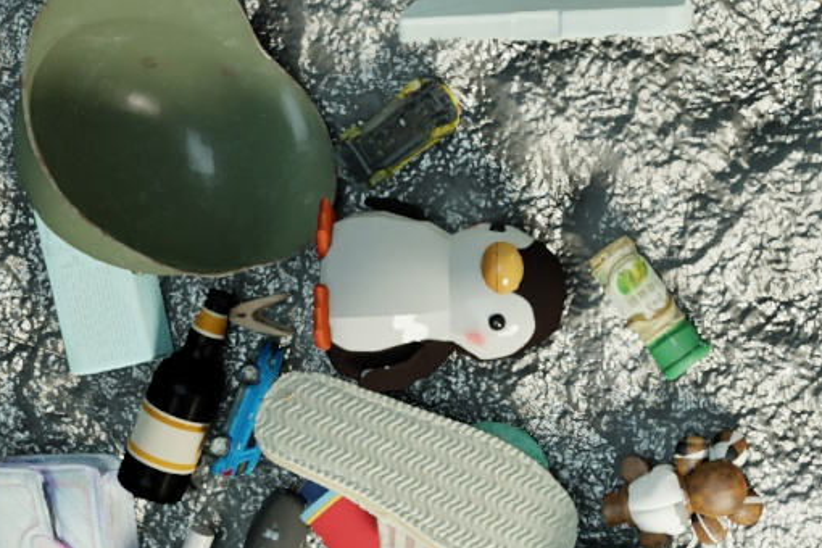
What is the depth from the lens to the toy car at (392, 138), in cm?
114.7
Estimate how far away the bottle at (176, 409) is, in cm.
122.1
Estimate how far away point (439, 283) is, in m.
1.06
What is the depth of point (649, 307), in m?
1.10
